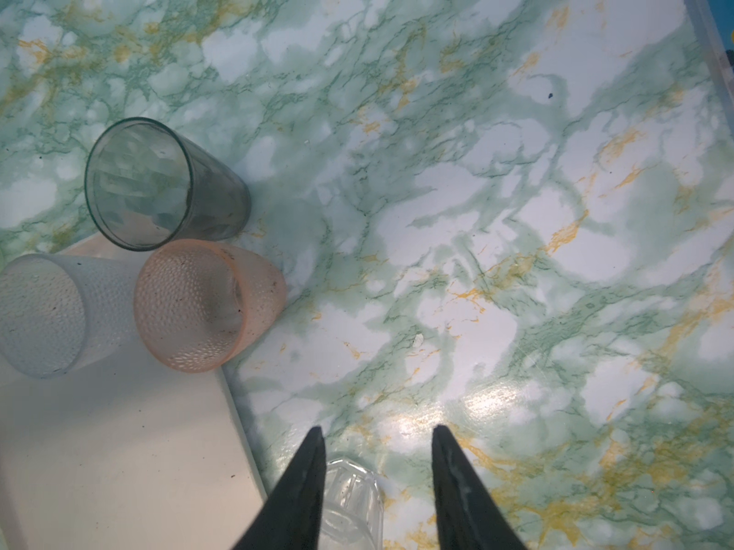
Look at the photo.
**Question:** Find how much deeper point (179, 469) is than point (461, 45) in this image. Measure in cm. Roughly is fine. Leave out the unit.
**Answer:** 6

